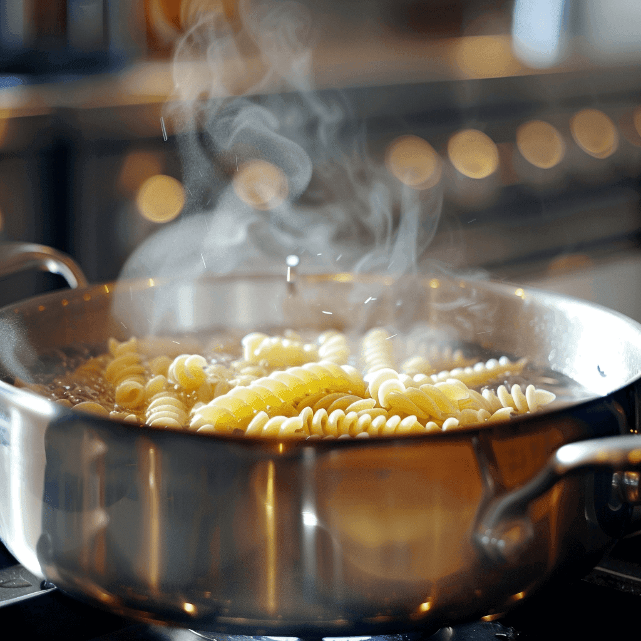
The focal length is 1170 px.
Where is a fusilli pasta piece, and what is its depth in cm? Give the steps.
Position in the image: (126, 374)
Edges: (121, 343), (132, 408)
Span in pixels = √((132 − 121)² + (408 − 343)²) = 66 px
Physical span ≈ 2.8 cm
Distance = focal length × physical span ÷ span in pixels = 1170 × 2.8 ÷ 66 = 49.6 cm
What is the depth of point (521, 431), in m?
0.355
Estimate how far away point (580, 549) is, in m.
0.376
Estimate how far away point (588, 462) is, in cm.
34.3
